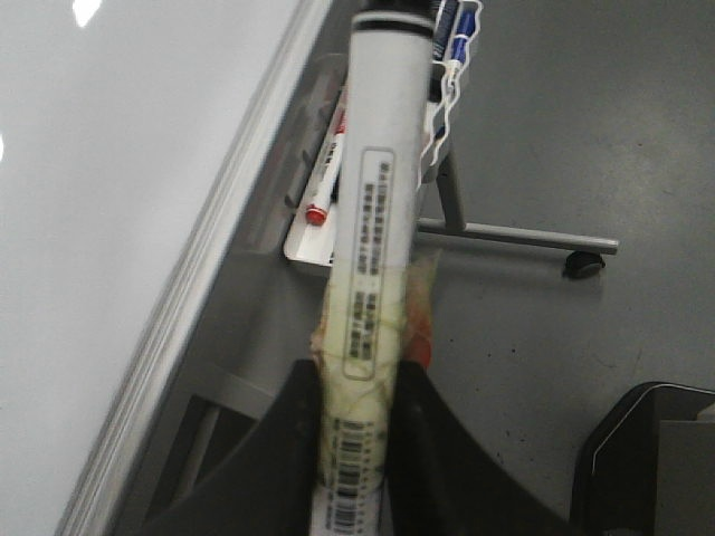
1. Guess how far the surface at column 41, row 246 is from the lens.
I'd estimate 21 cm.
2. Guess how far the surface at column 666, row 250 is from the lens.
I'd estimate 103 cm.
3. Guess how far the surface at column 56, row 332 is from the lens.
I'd estimate 21 cm.
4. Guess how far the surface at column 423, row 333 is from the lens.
I'd estimate 13 cm.
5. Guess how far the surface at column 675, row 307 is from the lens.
I'd estimate 98 cm.
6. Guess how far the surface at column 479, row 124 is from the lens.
I'd estimate 125 cm.
